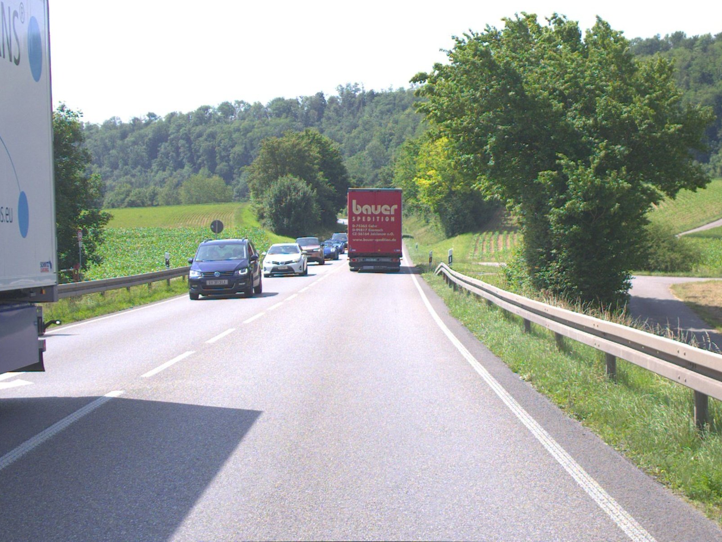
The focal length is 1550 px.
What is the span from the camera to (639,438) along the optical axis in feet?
39.1

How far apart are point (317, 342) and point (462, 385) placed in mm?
7262

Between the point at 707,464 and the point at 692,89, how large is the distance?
38008 mm

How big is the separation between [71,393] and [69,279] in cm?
115

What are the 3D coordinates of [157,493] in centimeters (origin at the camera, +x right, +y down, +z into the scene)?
(-123, 134, 937)

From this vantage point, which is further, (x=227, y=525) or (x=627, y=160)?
(x=627, y=160)

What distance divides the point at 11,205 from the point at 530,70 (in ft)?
110

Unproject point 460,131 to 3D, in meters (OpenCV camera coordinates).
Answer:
(3.01, -4.18, 46.80)

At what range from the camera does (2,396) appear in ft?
42.8

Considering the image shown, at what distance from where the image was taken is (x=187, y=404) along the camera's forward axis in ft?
47.5

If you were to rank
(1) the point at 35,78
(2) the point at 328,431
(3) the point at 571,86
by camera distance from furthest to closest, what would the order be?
(3) the point at 571,86, (1) the point at 35,78, (2) the point at 328,431

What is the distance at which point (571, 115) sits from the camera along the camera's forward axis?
4504cm

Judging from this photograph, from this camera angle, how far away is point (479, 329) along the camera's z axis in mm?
27345

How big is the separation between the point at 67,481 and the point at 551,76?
37.9 metres

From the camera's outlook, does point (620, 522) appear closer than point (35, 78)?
Yes

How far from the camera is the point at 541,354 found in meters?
19.6

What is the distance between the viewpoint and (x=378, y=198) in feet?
236

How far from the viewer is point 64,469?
10.4 meters

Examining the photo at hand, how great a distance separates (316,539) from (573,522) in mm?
1486

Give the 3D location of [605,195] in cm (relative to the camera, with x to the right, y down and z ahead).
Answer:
(682, -210, 4325)

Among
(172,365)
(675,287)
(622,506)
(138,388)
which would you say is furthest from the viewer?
(675,287)

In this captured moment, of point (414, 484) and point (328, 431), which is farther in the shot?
point (328, 431)

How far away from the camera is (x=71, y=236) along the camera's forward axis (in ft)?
51.0
